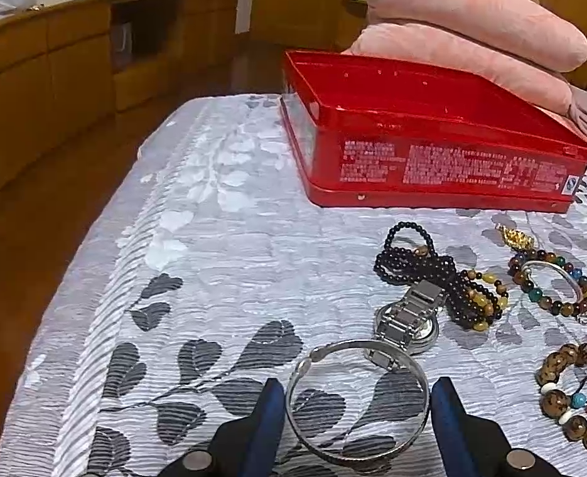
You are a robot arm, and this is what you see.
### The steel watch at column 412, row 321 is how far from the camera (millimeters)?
approx. 163 millimeters

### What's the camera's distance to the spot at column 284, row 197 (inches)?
approx. 10.5 inches

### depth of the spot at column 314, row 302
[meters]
approx. 0.187 meters

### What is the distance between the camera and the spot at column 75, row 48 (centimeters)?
approx. 128.7 centimeters

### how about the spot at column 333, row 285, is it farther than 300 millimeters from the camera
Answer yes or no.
no

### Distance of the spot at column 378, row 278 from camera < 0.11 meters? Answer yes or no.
no

